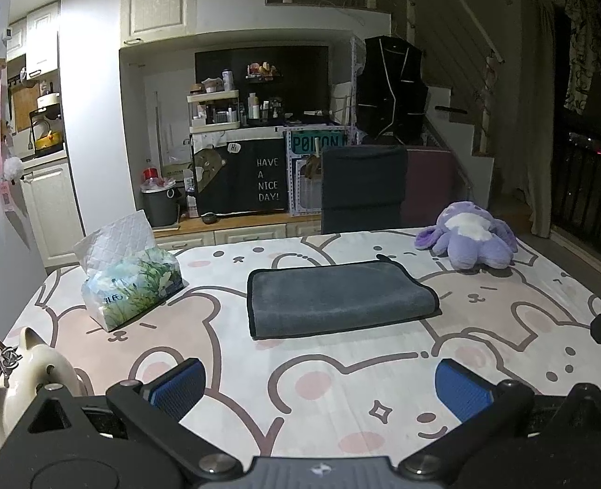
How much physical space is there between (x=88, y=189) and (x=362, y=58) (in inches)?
78.15

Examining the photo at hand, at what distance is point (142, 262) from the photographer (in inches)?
22.33

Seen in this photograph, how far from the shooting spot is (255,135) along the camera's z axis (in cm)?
220.8

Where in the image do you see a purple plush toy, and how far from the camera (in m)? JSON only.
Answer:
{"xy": [470, 243], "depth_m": 0.658}

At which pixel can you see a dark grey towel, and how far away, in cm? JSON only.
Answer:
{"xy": [339, 297], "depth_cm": 57.6}

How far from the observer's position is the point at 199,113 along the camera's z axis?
215.8 centimetres

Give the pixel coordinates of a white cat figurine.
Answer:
[22,379]

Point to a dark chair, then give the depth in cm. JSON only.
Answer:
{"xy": [362, 189], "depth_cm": 147.1}

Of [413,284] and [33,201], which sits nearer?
[413,284]

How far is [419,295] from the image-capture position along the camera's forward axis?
54.3cm

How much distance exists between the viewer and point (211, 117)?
216.2 cm

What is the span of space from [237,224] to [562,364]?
215.0cm

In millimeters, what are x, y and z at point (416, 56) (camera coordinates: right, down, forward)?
(736, -1262, 1985)

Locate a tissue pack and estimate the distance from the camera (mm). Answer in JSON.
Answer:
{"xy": [132, 285], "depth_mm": 535}

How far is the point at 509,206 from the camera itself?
2.800 metres

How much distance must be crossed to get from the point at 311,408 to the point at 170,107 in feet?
8.291

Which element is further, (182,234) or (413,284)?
(182,234)

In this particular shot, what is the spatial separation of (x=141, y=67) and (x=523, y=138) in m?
3.318

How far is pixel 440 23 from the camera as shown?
6.411 ft

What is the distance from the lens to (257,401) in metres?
0.396

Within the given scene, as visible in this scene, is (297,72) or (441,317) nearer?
(441,317)

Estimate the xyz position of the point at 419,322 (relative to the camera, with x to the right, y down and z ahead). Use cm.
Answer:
(19.1, 12.3, 52.9)
